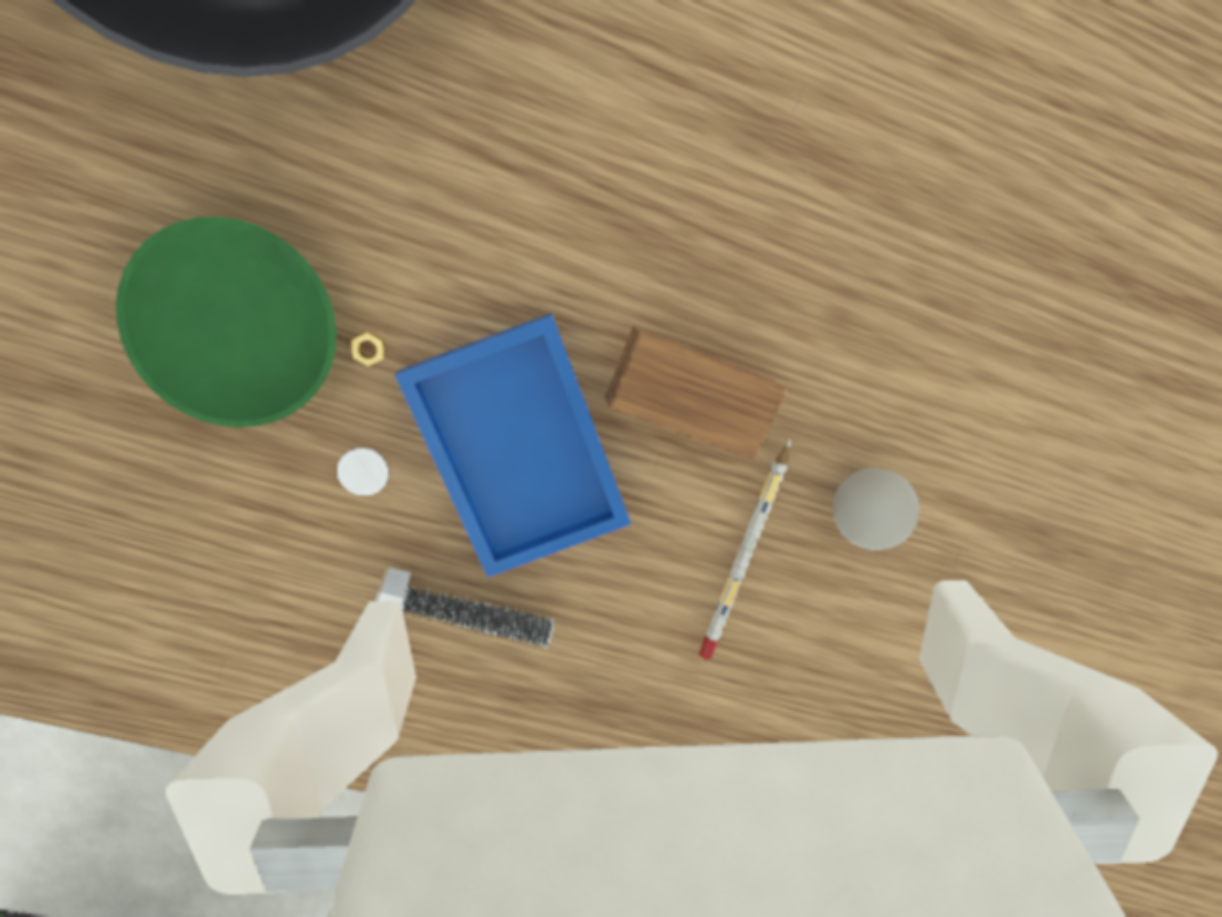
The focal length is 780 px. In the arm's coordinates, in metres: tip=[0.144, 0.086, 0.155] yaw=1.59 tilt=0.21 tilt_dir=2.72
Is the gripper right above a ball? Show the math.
Ball: at (875, 509)
Going straight down, the gripper lands at: (591, 397)
Error right in the picture ≈ 0.127 m
Error up in the picture ≈ -0.051 m
Picture right, in the arm's axes = (cos(yaw), sin(yaw)) = (cos(1.59), sin(1.59)) = (-0.019, 1.000)
Picture up, in the arm's axes = (-sin(yaw), cos(yaw)) = (-1.000, -0.019)
Move = error right × picture right + error up × picture up = 0.127 × (-0.019, 1.000) + (-0.051) × (-1.000, -0.019) = (0.049, 0.128) m
Goal = tip + move = (0.144, 0.086) + (0.049, 0.128) = (0.193, 0.214) m
Length of the move = √(0.049² + 0.128²) = 0.137 m
Lined up (within 0.02 m)? 0.137 ≥ 0.02, so no
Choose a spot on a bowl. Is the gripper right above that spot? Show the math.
Bowl: at (226, 321)
Going straight down, the gripper lands at: (591, 397)
Error right in the picture ≈ -0.157 m
Error up in the picture ≈ 0.043 m
Picture right, in the arm's axes = (cos(yaw), sin(yaw)) = (cos(1.59), sin(1.59)) = (-0.019, 1.000)
Picture up, in the arm's axes = (-sin(yaw), cos(yaw)) = (-1.000, -0.019)
Move = error right × picture right + error up × picture up = -0.157 × (-0.019, 1.000) + 0.043 × (-1.000, -0.019) = (-0.040, -0.158) m
Goal = tip + move = (0.144, 0.086) + (-0.040, -0.158) = (0.104, -0.072) m
Length of the move = √((-0.040)² + (-0.158)²) = 0.163 m
Lined up (within 0.02 m)? 0.163 ≥ 0.02, so no
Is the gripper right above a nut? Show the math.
Nut: at (365, 358)
Going straight down, the gripper lands at: (591, 397)
Error right in the picture ≈ -0.101 m
Error up in the picture ≈ 0.024 m
Picture right, in the arm's axes = (cos(yaw), sin(yaw)) = (cos(1.59), sin(1.59)) = (-0.019, 1.000)
Picture up, in the arm's axes = (-sin(yaw), cos(yaw)) = (-1.000, -0.019)
Move = error right × picture right + error up × picture up = -0.101 × (-0.019, 1.000) + 0.024 × (-1.000, -0.019) = (-0.022, -0.101) m
Goal = tip + move = (0.144, 0.086) + (-0.022, -0.101) = (0.122, -0.015) m
Length of the move = √((-0.022)² + (-0.101)²) = 0.103 m
Lined up (within 0.02 m)? 0.103 ≥ 0.02, so no
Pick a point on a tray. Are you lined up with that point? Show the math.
Tray: at (514, 444)
Going straight down, the gripper lands at: (591, 397)
Error right in the picture ≈ -0.037 m
Error up in the picture ≈ -0.020 m
Picture right, in the arm's axes = (cos(yaw), sin(yaw)) = (cos(1.59), sin(1.59)) = (-0.019, 1.000)
Picture up, in the arm's axes = (-sin(yaw), cos(yaw)) = (-1.000, -0.019)
Move = error right × picture right + error up × picture up = -0.037 × (-0.019, 1.000) + (-0.020) × (-1.000, -0.019) = (0.021, -0.037) m
Goal = tip + move = (0.144, 0.086) + (0.021, -0.037) = (0.165, 0.049) m
Length of the move = √(0.021² + (-0.037)²) = 0.043 m
Lined up (within 0.02 m)? 0.043 ≥ 0.02, so no
